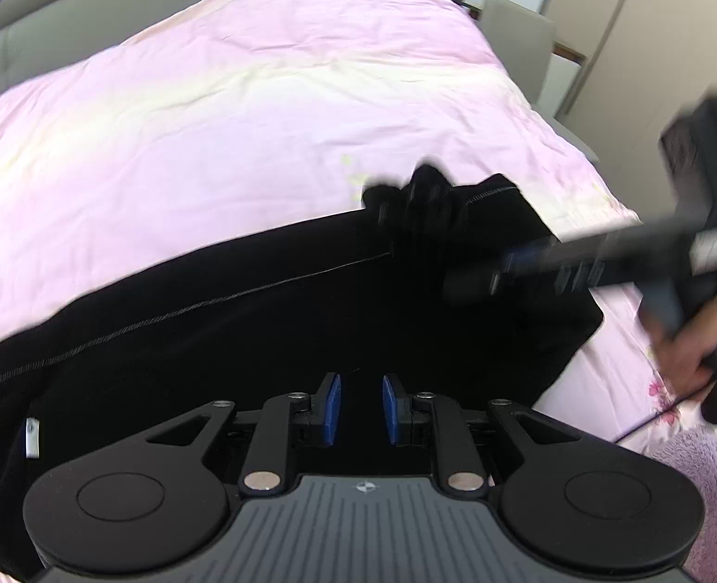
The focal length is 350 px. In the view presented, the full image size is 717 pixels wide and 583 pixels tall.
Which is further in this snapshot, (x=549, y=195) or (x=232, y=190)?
(x=549, y=195)

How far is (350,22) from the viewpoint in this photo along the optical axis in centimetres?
67.8

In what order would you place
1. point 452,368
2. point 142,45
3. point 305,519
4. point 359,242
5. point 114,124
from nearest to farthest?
1. point 305,519
2. point 452,368
3. point 359,242
4. point 114,124
5. point 142,45

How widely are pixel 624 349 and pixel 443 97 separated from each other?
1.796ft

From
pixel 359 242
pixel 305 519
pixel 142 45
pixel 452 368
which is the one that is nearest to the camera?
pixel 305 519

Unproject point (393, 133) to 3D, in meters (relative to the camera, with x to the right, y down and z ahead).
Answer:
(0.051, -0.235, 0.475)

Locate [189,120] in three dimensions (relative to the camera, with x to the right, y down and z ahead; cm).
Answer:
(-25.5, -25.8, 42.8)

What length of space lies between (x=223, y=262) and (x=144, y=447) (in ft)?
0.844

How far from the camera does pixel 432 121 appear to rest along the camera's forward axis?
1.704 feet

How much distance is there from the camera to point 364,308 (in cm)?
30.0

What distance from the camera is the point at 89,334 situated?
0.762ft

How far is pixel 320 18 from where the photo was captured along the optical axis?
66.2 cm

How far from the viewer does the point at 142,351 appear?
9.25 inches

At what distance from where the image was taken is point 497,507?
52mm

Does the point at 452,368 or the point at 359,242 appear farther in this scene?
the point at 359,242

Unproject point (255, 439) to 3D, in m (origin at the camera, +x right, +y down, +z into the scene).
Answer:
(-0.025, 0.035, 0.075)

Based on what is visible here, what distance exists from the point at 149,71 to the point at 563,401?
87.2cm

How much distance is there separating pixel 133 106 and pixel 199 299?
442 millimetres

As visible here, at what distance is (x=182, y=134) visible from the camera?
1.336 feet

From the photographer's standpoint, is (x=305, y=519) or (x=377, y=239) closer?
(x=305, y=519)

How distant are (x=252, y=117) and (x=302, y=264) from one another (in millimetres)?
289

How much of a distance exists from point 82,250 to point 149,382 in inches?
7.62

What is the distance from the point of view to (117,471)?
53 millimetres
